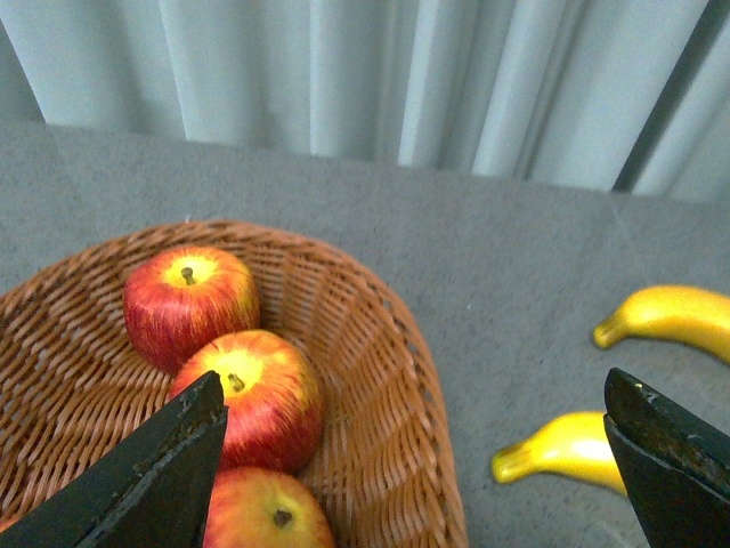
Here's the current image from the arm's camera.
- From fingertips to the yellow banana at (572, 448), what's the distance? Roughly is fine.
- Distance is 191 millimeters.
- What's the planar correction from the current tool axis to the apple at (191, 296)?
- The alignment correction needed for the apple at (191, 296) in the gripper's own frame is 98 millimeters to the left and 55 millimeters down.
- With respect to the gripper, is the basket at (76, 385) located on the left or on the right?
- Left.
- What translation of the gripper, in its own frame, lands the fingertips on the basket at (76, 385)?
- It's 176 millimeters to the left, 116 millimeters down and 117 millimeters forward.
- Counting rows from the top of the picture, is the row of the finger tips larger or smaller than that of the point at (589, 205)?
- The row number is larger for the finger tips.
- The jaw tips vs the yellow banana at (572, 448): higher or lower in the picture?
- The jaw tips are higher in the picture.
